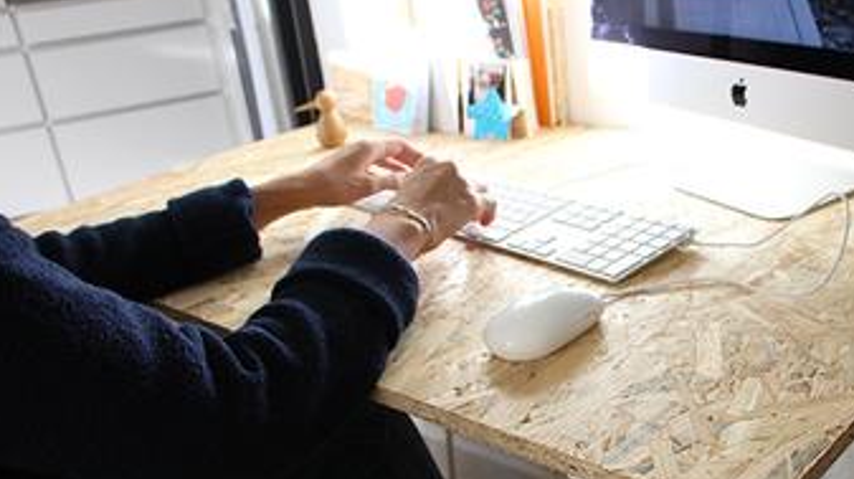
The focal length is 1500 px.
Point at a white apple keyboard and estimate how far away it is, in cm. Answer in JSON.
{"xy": [573, 234], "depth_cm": 135.8}
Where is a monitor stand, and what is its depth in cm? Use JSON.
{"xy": [761, 168], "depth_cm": 150.6}
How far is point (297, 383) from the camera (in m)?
1.098
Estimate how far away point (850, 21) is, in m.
1.304
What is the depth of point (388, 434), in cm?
131.5
